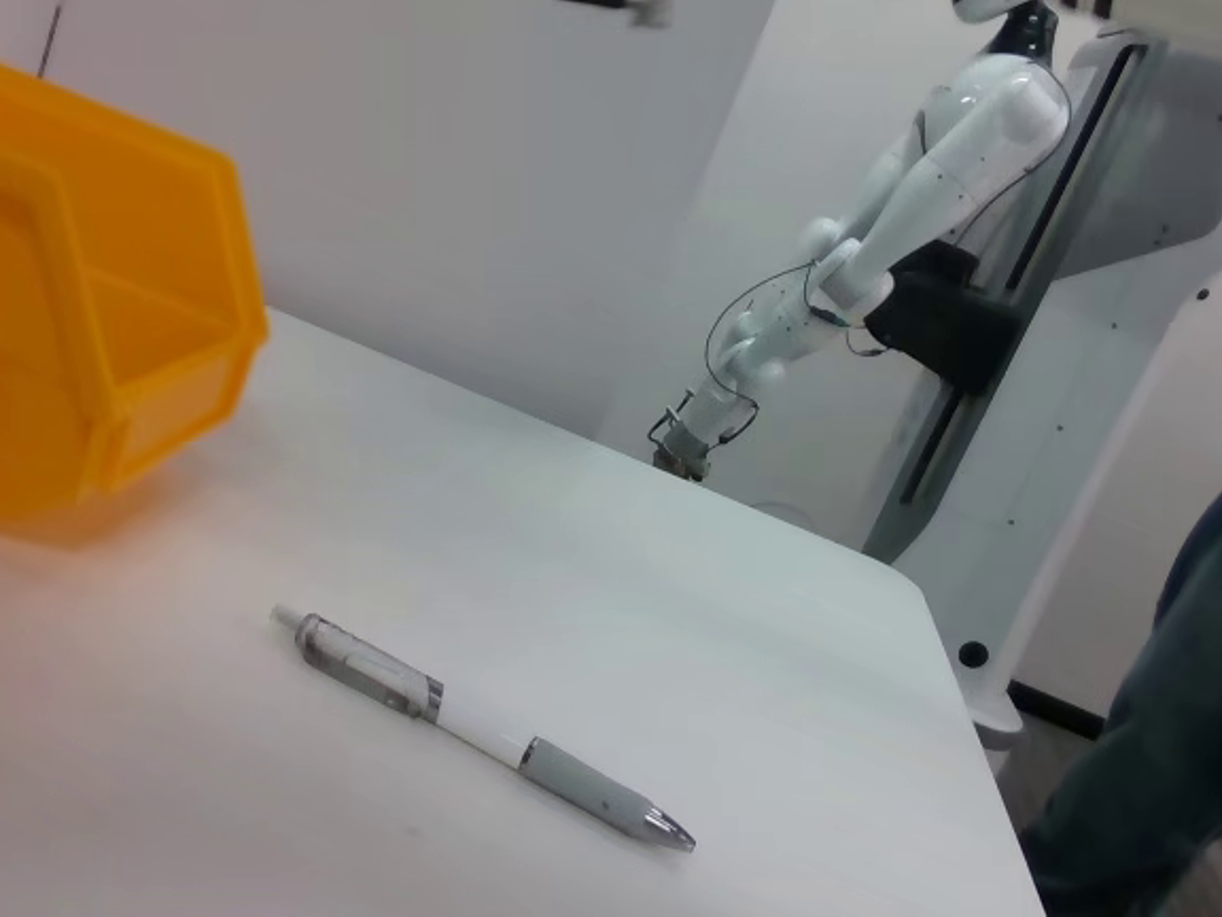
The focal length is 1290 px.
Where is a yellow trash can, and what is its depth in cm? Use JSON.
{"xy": [68, 302], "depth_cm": 37.6}
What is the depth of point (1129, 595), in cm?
264.5
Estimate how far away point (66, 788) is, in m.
0.314
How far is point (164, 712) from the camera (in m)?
0.357
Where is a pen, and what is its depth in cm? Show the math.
Location: (332, 650)
Endpoints: (273, 618), (693, 846)
Size in pixels = √((693 − 273)² + (846 − 618)²) = 478 px
Real size ≈ 15.3 cm
Distance = focal length × real size / size in pixels = 1290 × 15.3 / 478 = 41.3 cm
